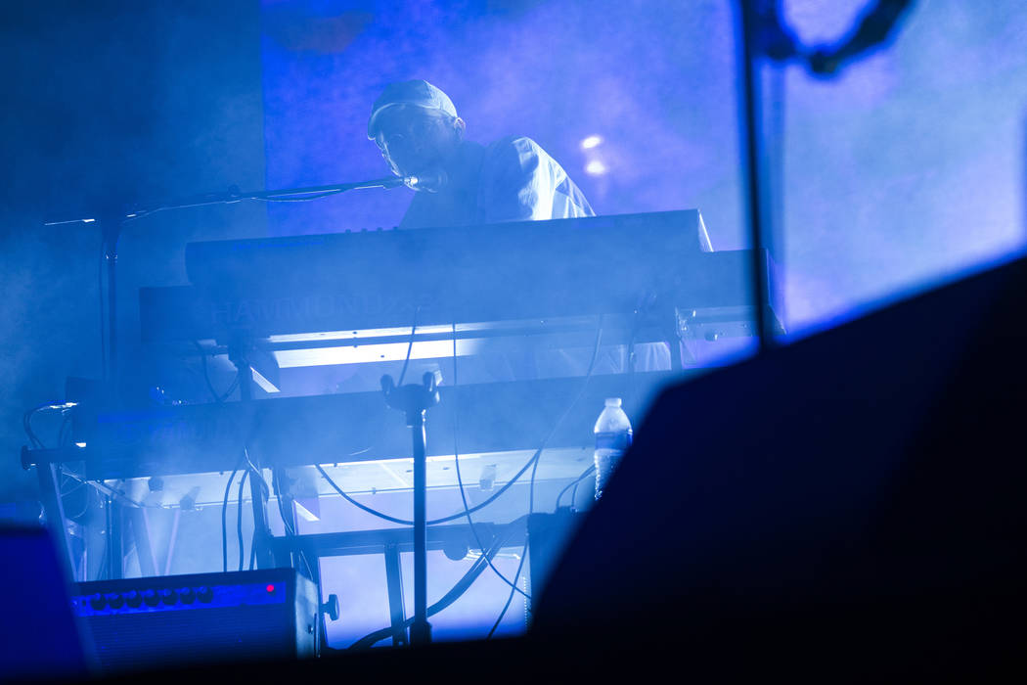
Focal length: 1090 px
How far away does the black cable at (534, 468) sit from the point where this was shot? Approx. 2.0m.
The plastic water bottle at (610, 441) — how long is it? Approx. 0.2m.
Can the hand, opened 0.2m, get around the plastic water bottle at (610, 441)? Yes.
